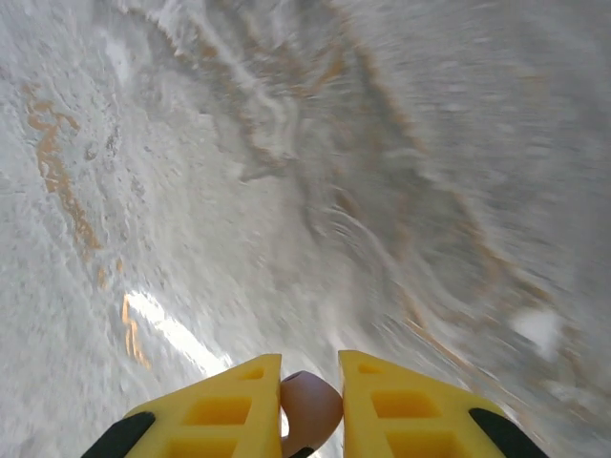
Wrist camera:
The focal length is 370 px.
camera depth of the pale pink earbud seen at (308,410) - 85 mm
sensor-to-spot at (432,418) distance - 63 mm
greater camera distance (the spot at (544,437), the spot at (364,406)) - the spot at (544,437)
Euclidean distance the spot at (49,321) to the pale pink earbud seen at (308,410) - 130 mm
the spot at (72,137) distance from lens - 150 mm
